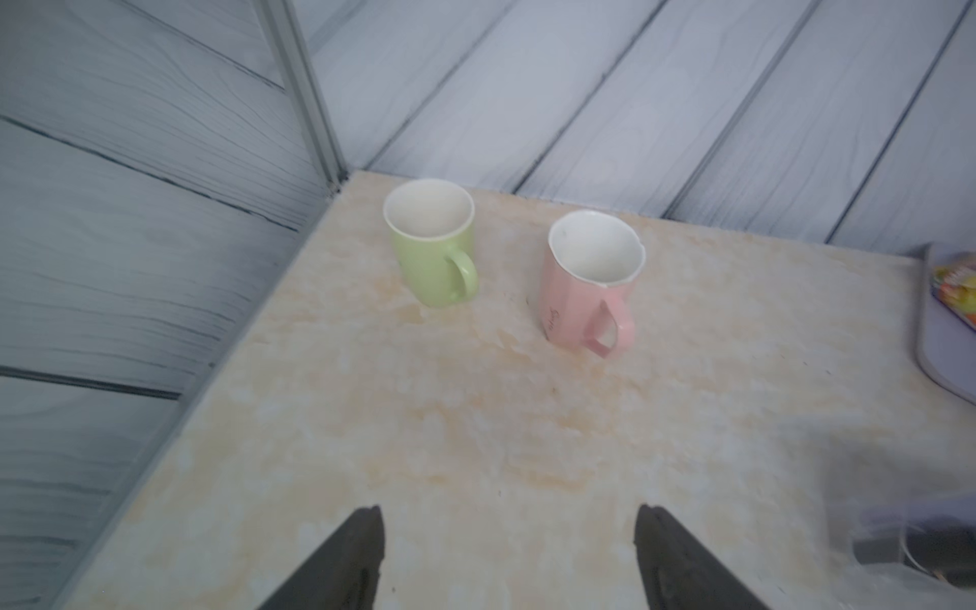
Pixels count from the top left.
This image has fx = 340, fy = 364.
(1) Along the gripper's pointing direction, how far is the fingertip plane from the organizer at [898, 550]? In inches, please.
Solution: 3.0 inches
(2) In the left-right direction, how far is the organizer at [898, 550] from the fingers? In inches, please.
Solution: 10.5 inches to the right
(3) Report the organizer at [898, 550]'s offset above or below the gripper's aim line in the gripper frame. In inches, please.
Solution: 5.5 inches down
